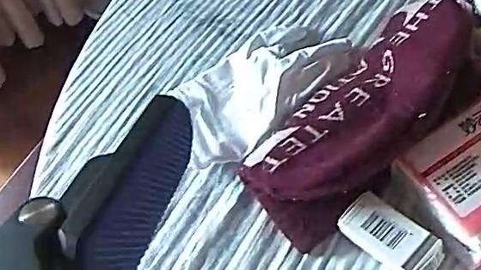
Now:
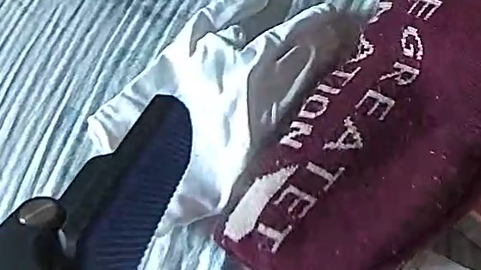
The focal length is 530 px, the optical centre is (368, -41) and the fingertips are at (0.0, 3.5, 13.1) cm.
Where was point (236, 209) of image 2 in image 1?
[255, 150]
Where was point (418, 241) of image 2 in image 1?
[354, 167]
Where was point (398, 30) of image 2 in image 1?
[382, 54]
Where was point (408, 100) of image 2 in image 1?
[378, 96]
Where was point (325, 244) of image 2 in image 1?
[303, 169]
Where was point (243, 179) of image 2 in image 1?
[265, 135]
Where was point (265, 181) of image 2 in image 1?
[277, 134]
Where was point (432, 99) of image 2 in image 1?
[391, 95]
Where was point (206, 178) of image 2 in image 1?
[240, 135]
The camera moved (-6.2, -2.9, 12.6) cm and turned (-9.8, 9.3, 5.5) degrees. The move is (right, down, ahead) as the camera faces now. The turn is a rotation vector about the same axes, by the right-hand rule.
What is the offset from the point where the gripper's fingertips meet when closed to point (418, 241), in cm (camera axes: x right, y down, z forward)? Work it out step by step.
Same point in image 1: (354, 167)
Lens distortion: large, but it has little effect on this depth
With the camera's turn undone = (354, 167) rotated by (9.8, -9.3, -5.5) degrees = (285, 75)
Shift in y = 75 − 241 = -166 px
Pixels from centre = 75 − (-41) = 116 px
Depth = (focal length × move down − pixels from centre × move ahead) ÷ shift = (530 × (-2.9) − 116 × 12.6) ÷ (-166) = (-1537 − 1461.6) ÷ (-166) = -2998.6 ÷ (-166) = 18.1 cm
Right of the camera ≈ 1.9 cm
Down from the camera ≈ 10.7 cm
Offset = (right, down, depth) − fingertips = (1.9, 10.7, 18.1) − (0.0, 3.5, 13.1) = (1.9, 7.2, 5.0) cm
Is that point where the fingertips would close? no
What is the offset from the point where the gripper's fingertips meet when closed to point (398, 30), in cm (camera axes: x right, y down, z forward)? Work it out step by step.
Same point in image 1: (382, 54)
Lens distortion: small
With the camera's turn undone = (382, 54) rotated by (9.8, -9.3, -5.5) degrees = (301, -35)
Shift in x = 301 − 398 = -97 px
Pixels from centre = 301 − 368 = -67 px
Depth = (focal length × move right − pixels from centre × move ahead) ÷ shift = (530 × (-6.2) − (-67) × 12.6) ÷ (-97) = (-3286 − (-844.2)) ÷ (-97) = -2441.8 ÷ (-97) = 25.2 cm
Right of the camera = (x − centre x) × depth ÷ focal length = (398 − 368) × 25.2 ÷ 530 = 1.4 cm
Down from the camera = (y − centre y) × depth ÷ focal length = (30 − (-41)) × 25.2 ÷ 530 = 3.4 cm
Offset = (right, down, depth) − fingertips = (1.4, 3.4, 25.2) − (0.0, 3.5, 13.1) = (1.4, -0.1, 12.1) cm
Is that point where the fingertips would close? no
